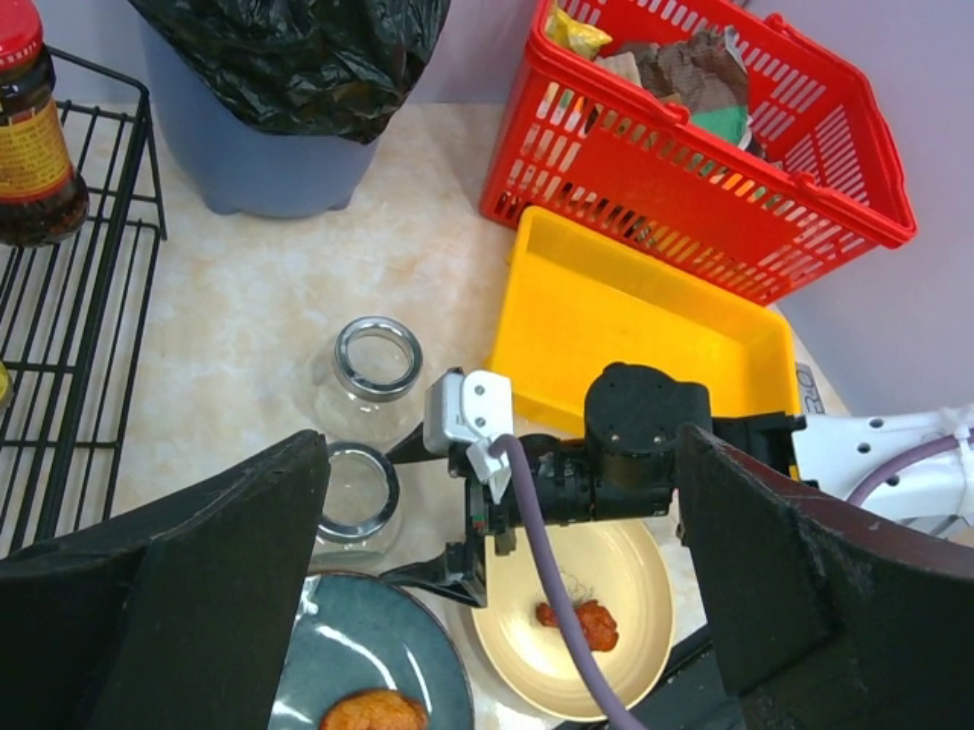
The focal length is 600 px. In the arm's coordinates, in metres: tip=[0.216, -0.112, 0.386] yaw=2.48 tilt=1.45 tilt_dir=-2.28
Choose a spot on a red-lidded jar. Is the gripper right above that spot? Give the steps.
Red-lidded jar: at (41, 189)
Spot straight below the gripper: (321, 638)
Error right in the image: about -0.208 m
Error up in the image: about 0.192 m
Image right, in the arm's axes = (cos(yaw), sin(yaw)) = (cos(2.48), sin(2.48)) = (-0.789, 0.614)
Image up, in the arm's axes = (-sin(yaw), cos(yaw)) = (-0.614, -0.789)
Move = error right * image right + error up * image up = -0.208 * (-0.789, 0.614) + 0.192 * (-0.614, -0.789) = (0.046, -0.279) m
Target = tip + move = (0.216, -0.112) + (0.046, -0.279) = (0.262, -0.391) m
Distance to move = sqrt(0.046^2 + (-0.279)^2) = 0.283 m
Lined up (within 0.02 m)? 0.283 >= 0.02, so no
